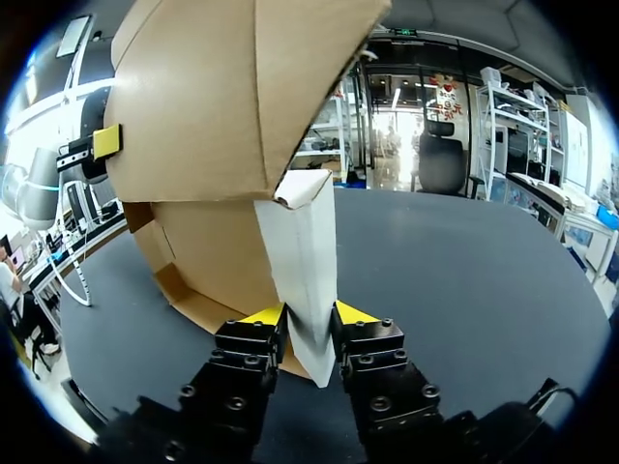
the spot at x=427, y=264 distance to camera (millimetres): 225
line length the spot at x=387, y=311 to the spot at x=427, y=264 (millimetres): 99
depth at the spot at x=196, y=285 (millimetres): 210
